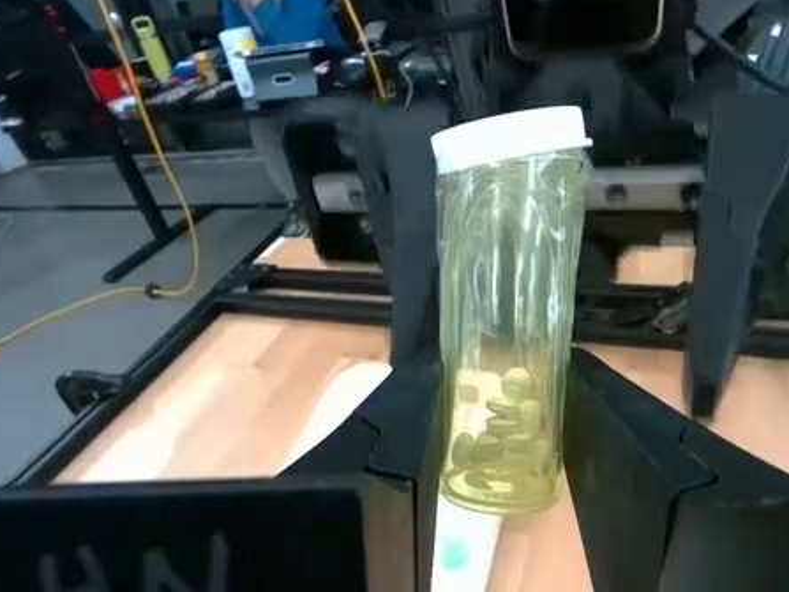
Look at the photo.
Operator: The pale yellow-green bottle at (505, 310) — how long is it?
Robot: around 0.066 metres
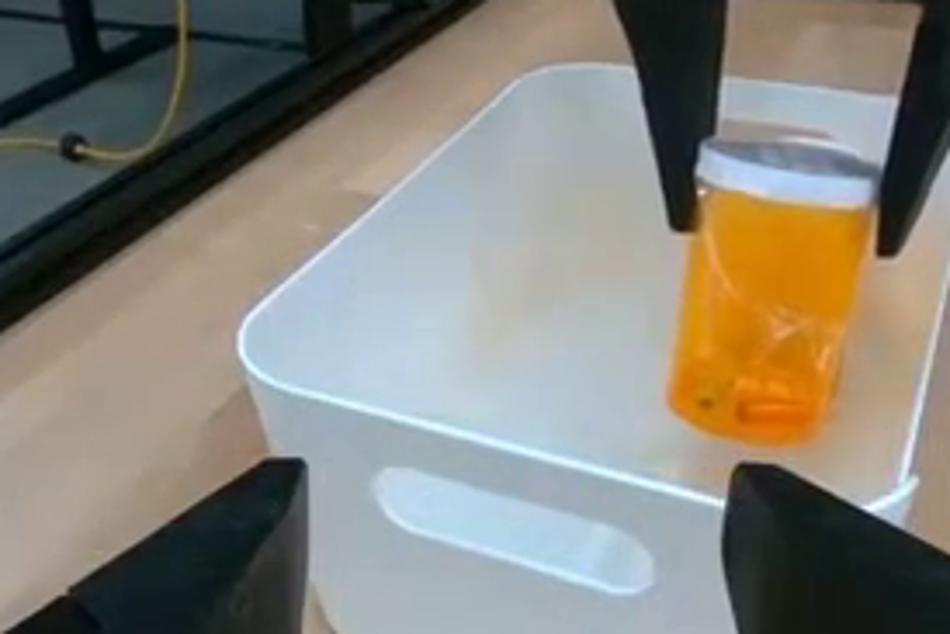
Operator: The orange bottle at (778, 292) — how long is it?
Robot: around 0.074 metres
